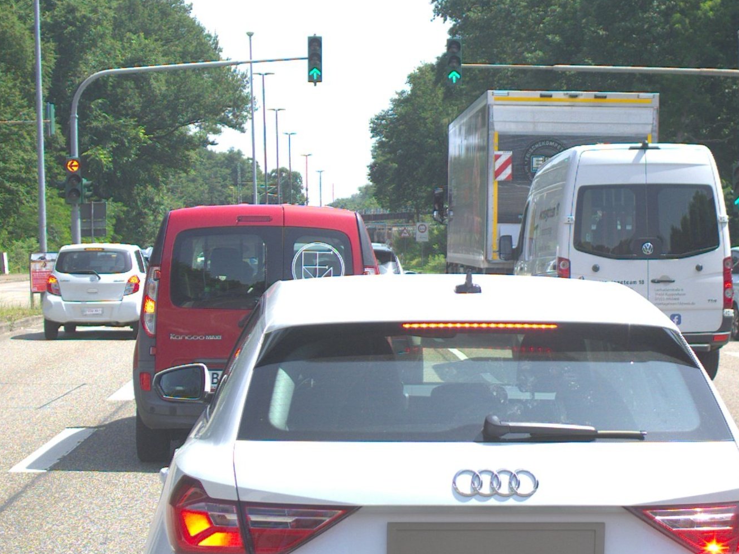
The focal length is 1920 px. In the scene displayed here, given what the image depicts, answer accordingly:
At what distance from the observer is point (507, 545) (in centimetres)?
457

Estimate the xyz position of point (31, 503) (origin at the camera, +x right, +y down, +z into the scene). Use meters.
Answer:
(-1.96, 1.30, 11.07)

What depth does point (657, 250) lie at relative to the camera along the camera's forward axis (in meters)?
20.5

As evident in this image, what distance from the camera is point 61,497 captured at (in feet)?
37.9

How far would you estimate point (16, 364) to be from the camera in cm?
2369

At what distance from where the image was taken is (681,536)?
4561 millimetres

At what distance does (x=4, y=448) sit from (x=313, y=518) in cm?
1003

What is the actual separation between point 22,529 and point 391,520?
243 inches

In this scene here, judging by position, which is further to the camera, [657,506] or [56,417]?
[56,417]

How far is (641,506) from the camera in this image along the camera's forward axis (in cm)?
446

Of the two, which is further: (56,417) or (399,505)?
(56,417)

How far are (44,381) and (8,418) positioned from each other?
429cm

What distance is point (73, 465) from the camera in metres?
13.1

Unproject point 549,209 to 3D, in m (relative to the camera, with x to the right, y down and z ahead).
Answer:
(2.25, -0.84, 24.08)

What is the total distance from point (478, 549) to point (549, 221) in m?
19.8

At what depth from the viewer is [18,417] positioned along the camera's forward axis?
1673cm

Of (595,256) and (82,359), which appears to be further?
(82,359)

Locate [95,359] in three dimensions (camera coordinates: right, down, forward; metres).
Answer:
(-3.56, 1.06, 24.83)

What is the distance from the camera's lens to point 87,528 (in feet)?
33.6

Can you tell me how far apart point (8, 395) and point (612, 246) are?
851 centimetres

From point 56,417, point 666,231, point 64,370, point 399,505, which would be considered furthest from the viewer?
point 64,370

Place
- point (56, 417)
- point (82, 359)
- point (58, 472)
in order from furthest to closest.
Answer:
point (82, 359) → point (56, 417) → point (58, 472)

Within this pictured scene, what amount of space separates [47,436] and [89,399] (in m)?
3.60
